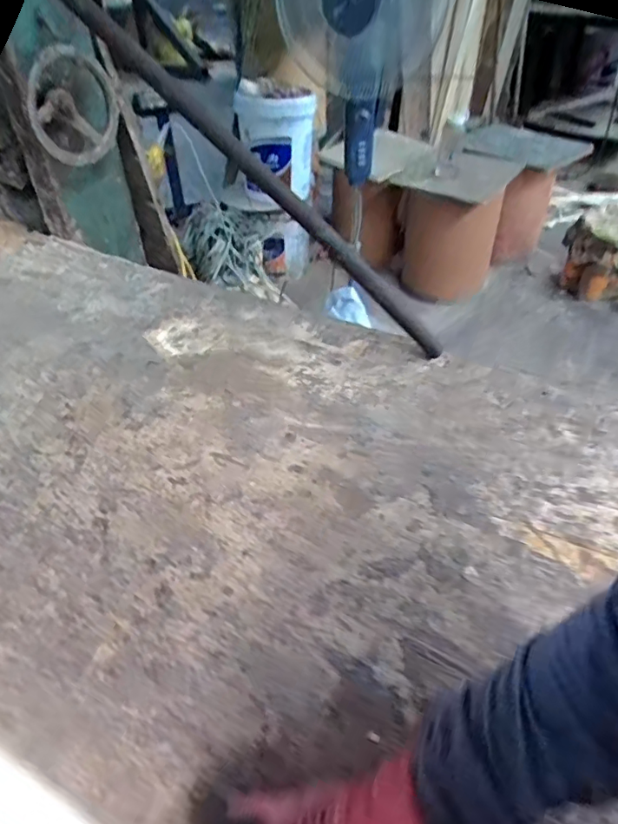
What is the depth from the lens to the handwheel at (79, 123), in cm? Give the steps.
Edge pixels: (72, 45), (73, 167)
Physical size across the line of sight ≈ 19.3 cm
Size in the image = √((73 − 72)² + (167 − 45)²) = 122 px
Focal length ≈ 540 px
Depth = focal length × physical size ÷ size in the image = 540 × 19.3 ÷ 122 = 85.4 cm
